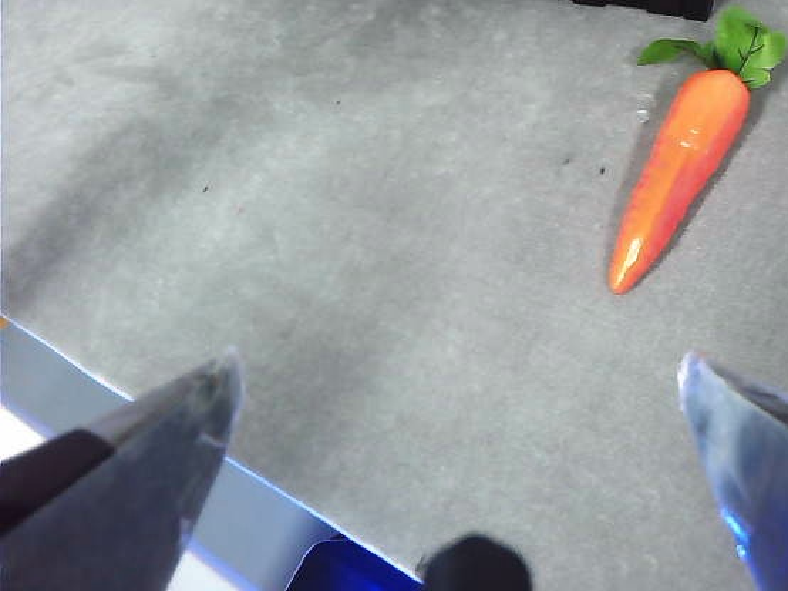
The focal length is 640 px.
Q: For the carrot located at (680, 175), what's the left/right correction for the gripper? Use cm. A rough figure will do. Just the number. Positive means right.
A: 12
Q: Tell me how much farther the gripper must advance to line up with the carrot located at (680, 175). Use cm. A rough figure will do. Just the number.
A: 23
